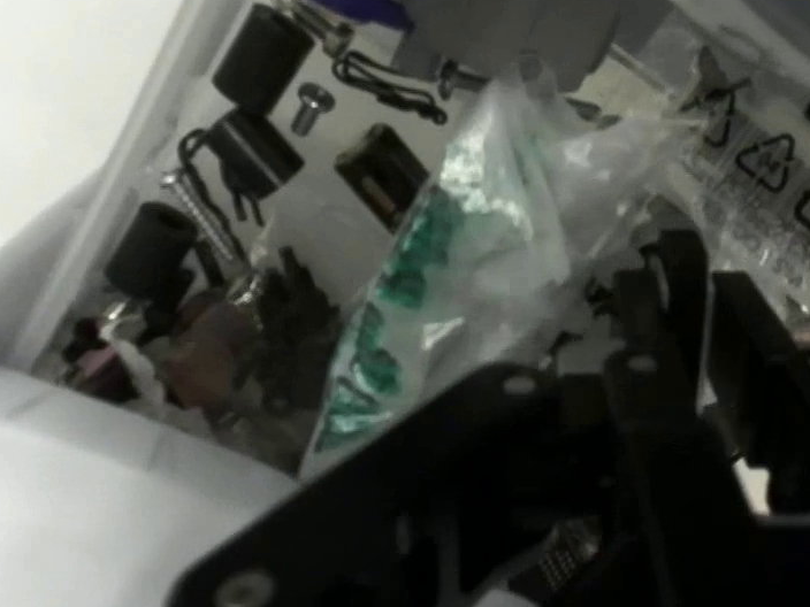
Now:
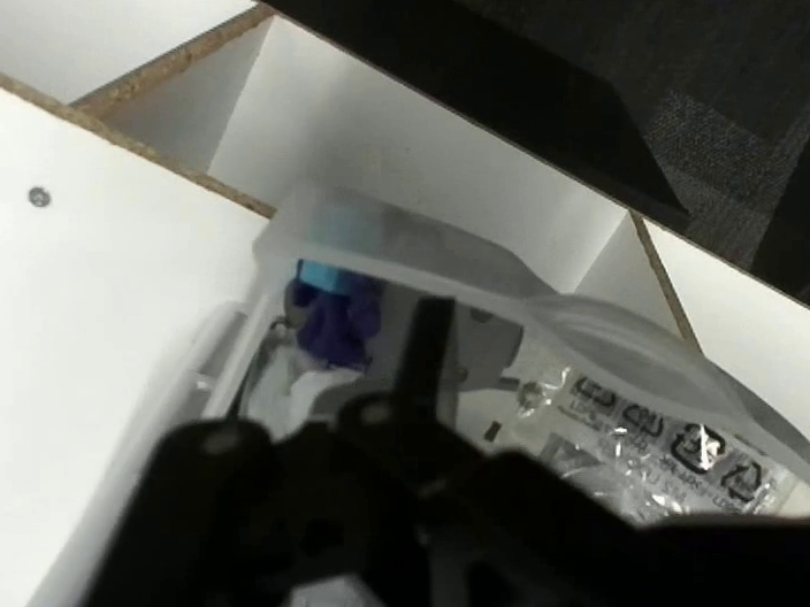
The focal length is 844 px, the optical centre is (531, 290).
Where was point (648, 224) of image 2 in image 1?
hidden
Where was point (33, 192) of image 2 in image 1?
out of view
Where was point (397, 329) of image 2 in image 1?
out of view
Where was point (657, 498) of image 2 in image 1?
[768, 277]
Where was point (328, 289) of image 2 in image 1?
out of view
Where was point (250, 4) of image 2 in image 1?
out of view
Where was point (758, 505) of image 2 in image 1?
out of view
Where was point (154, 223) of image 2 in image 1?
out of view
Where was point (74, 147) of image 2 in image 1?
out of view
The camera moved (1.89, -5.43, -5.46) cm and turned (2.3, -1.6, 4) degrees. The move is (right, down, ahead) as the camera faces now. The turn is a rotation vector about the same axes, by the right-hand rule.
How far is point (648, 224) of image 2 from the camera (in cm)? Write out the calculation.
Same point in image 1: hidden, so can't triangulate
Depth by eye ≈ 64.8 cm
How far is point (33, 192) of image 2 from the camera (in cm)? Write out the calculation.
Same point in image 1: out of view, so can't triangulate
Depth by eye ≈ 31.3 cm
